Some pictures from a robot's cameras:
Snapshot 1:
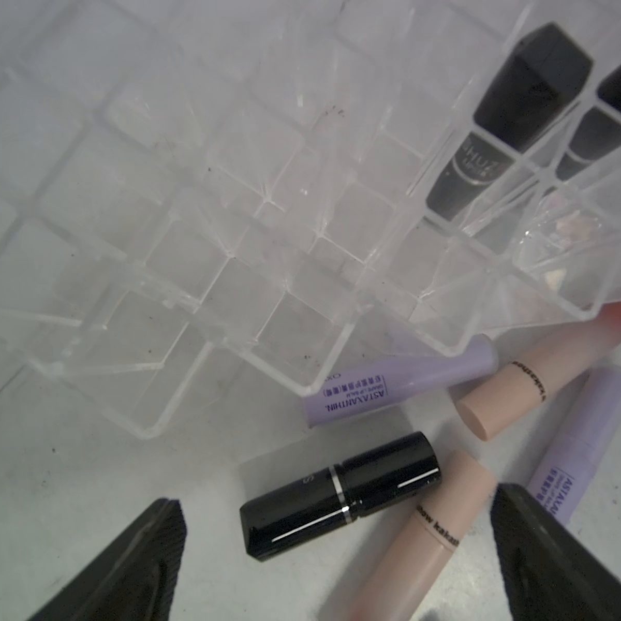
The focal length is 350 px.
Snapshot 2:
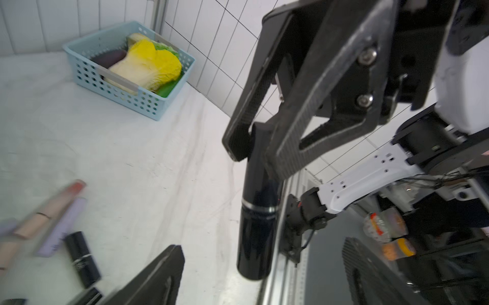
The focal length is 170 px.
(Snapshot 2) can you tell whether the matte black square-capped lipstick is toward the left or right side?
left
